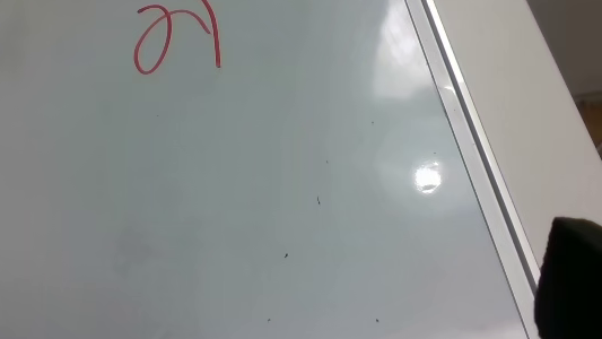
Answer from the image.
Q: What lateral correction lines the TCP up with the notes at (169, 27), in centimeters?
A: Maybe 4.9cm to the left.
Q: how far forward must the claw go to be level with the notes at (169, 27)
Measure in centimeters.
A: 35.2cm forward.
